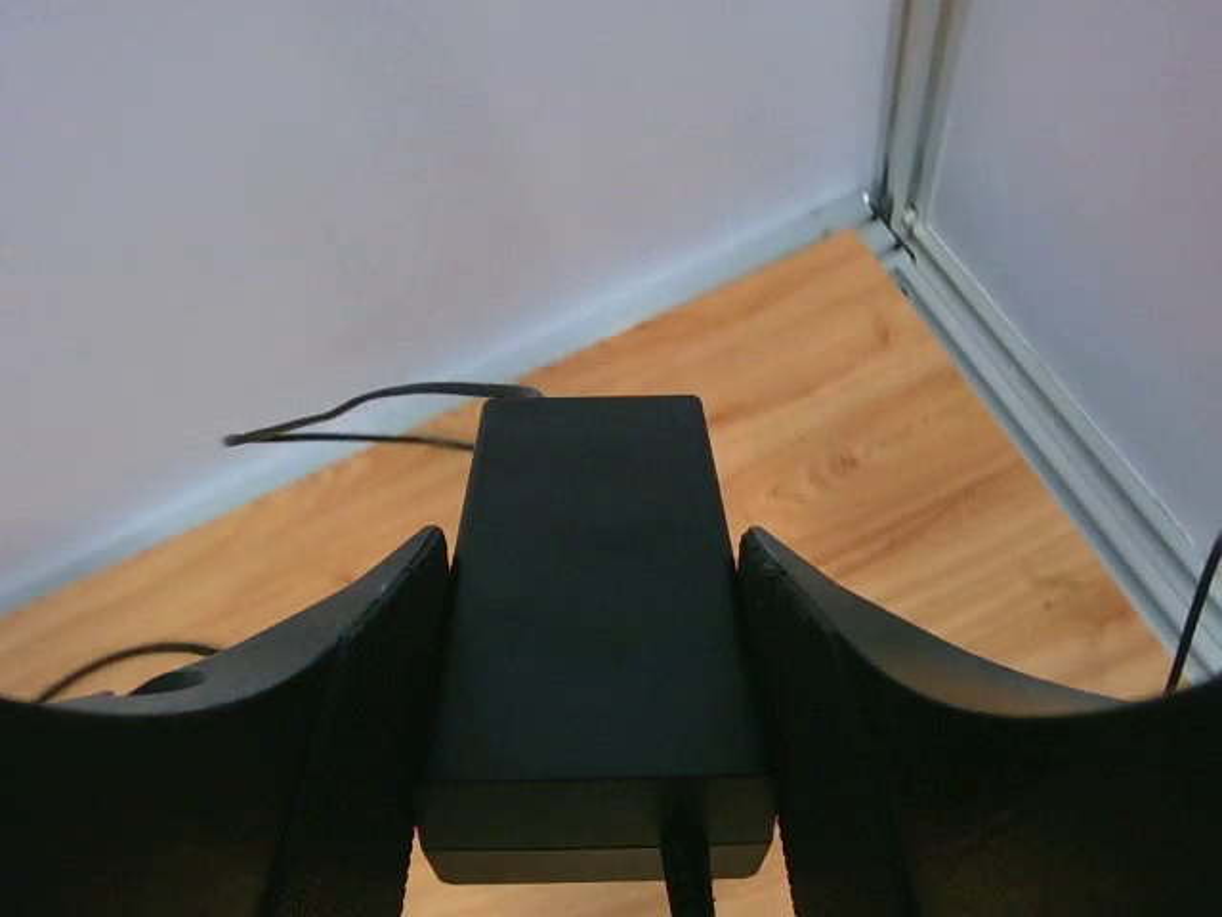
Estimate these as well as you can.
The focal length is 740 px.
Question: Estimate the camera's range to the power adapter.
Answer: 4.2 inches.

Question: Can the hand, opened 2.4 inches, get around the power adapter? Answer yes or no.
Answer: Yes.

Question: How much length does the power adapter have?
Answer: 3.8 inches.

